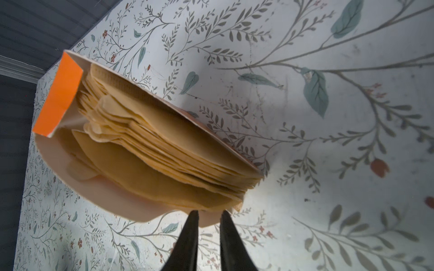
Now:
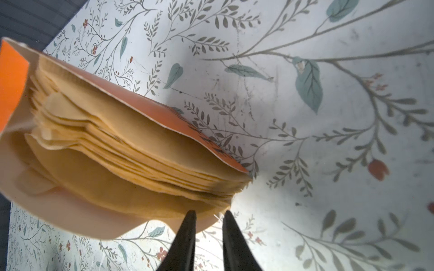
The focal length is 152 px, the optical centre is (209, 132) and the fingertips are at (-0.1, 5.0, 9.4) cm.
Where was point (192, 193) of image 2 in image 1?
[212, 185]
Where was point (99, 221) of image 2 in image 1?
[134, 207]
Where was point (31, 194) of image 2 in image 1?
[80, 179]
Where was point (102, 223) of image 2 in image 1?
[136, 208]
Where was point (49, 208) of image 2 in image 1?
[93, 192]
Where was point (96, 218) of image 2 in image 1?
[131, 204]
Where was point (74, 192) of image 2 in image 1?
[113, 180]
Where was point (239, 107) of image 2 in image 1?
[252, 112]
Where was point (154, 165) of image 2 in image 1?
[183, 158]
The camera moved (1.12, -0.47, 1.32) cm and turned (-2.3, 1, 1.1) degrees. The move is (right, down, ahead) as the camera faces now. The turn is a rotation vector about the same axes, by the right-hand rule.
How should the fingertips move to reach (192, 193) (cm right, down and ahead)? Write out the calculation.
Same point in image 1: (212, 185)
Lens distortion: small
Corrected for the turn = (212, 185) rotated by (2.3, -1, -1.1) degrees = (210, 178)
Parallax in x = 210 - 192 = 18 px
Pixels from centre = 210 - 209 = 1 px
Depth = (focal length * move right - pixels from centre * move ahead) / parallax = (152 * 1.12 - 1 * 1.32) / 18 = (170.24 - 1.32) / 18 = 168.92 / 18 = 9.4 cm
Right of the camera ≈ -1.0 cm
Down from the camera ≈ 3.5 cm
From the fingertips = (right, down, depth) - fingertips = (-1.0, 3.5, 9.4) - (-0.1, 5.0, 9.4) = (-0.9, -1.5, 0.0) cm
Would the fingertips close on that exact spot? maybe
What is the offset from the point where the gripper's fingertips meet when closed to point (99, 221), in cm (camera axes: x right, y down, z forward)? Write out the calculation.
Same point in image 1: (134, 207)
Lens distortion: small
Corrected for the turn = (134, 207) rotated by (2.3, -1, -1.1) degrees = (134, 202)
Parallax in x = 134 - 99 = 35 px
Pixels from centre = 134 - 209 = -75 px
Depth = (focal length * move right - pixels from centre * move ahead) / parallax = (152 * 1.12 - (-75) * 1.32) / 35 = (170.24 - (-99)) / 35 = 269.24 / 35 = 7.7 cm
Right of the camera ≈ -5.6 cm
Down from the camera ≈ 4.3 cm
From the fingertips = (right, down, depth) - fingertips = (-5.6, 4.3, 7.7) - (-0.1, 5.0, 9.4) = (-5.5, -0.7, -1.7) cm
Would the fingertips close on that exact spot? no
